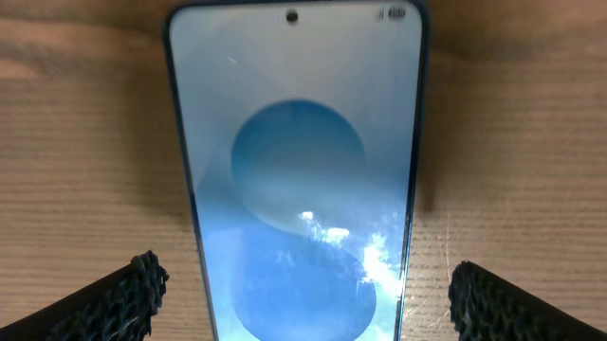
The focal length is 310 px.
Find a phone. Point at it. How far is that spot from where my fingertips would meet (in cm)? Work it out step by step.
Where the fingertips would meet: at (303, 279), depth ≈ 9.5 cm
Phone: at (296, 72), depth ≈ 9.0 cm
Ahead = object depth − fingertip depth = 9.0 − 9.5 = -0.5 cm
Right of the fingertips ≈ -0.2 cm
Down from the fingertips ≈ -6.2 cm
Distance = √(ahead² + right² + down²) = √((-0.5)² + (-0.2)² + (-6.2)²) = 6.2 cm
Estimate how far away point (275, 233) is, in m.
0.11
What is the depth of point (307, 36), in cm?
8.6
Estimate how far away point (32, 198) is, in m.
0.12
